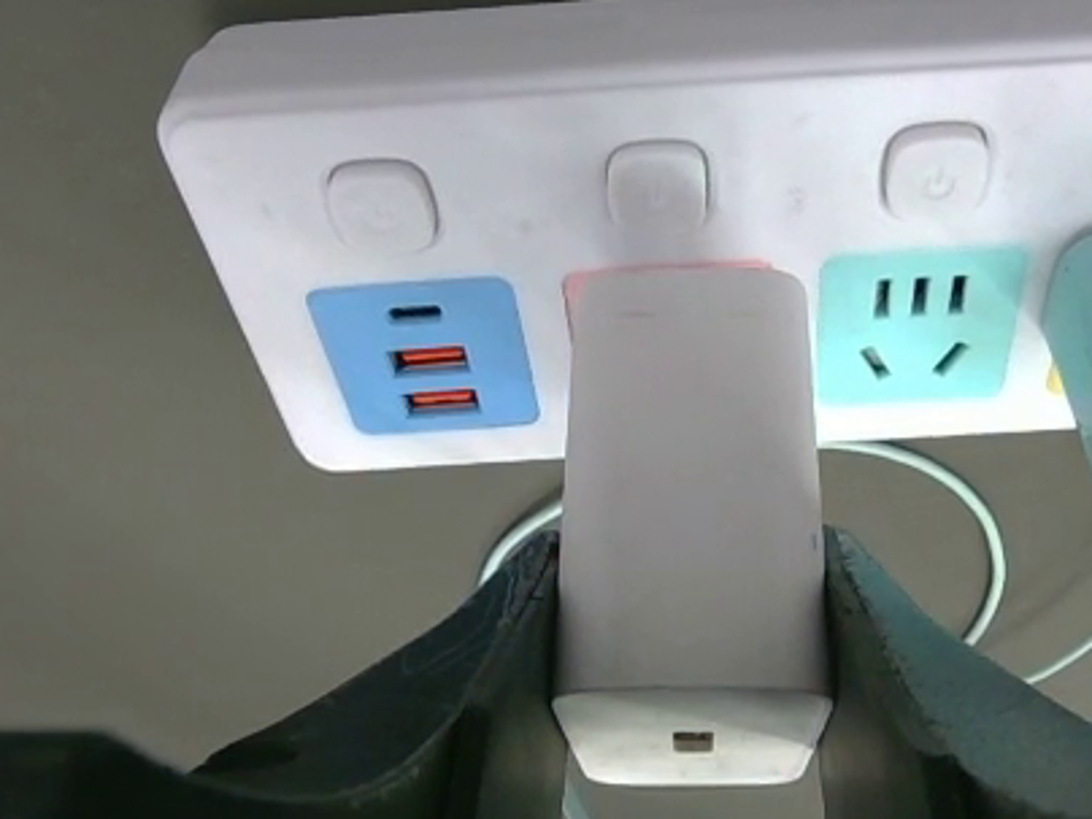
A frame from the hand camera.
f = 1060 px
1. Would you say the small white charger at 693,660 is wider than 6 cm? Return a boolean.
false
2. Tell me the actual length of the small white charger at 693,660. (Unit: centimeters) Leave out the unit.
6.5
